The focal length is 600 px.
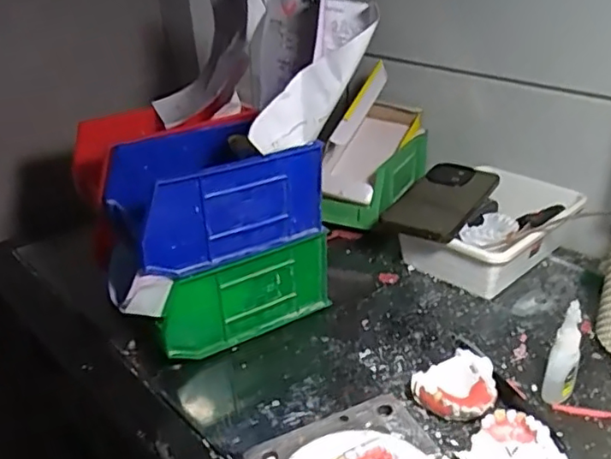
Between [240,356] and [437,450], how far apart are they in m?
0.212

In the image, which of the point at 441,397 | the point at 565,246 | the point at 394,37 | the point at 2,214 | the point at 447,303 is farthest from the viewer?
the point at 394,37

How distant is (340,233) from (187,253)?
0.257 meters

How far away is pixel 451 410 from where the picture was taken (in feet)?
1.439

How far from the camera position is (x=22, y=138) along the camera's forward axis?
73.8 centimetres

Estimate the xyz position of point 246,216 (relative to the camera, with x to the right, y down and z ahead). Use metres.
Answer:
(-0.049, -0.010, 0.501)

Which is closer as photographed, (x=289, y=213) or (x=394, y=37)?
(x=289, y=213)

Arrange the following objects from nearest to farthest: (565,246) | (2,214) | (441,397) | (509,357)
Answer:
(441,397)
(509,357)
(565,246)
(2,214)

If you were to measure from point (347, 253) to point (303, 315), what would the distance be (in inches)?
4.99

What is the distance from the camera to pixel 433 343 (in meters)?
0.531

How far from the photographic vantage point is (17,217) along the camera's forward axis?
0.796m

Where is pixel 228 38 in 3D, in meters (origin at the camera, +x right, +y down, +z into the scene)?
(-0.069, -0.173, 0.565)

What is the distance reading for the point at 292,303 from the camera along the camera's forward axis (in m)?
0.565

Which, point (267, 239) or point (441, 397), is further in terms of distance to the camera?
point (267, 239)

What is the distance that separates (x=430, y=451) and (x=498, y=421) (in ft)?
0.242

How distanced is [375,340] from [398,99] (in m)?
0.358

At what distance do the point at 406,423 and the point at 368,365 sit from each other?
0.113 metres

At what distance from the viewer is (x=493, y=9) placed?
3.107ft

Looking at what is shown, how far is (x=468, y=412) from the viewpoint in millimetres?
435

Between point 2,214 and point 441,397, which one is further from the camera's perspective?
point 2,214

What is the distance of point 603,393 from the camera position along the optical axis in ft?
1.521

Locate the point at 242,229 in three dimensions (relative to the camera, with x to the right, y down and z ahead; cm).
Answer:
(-5.2, 0.1, 50.4)

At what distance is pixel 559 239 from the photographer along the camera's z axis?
2.121ft
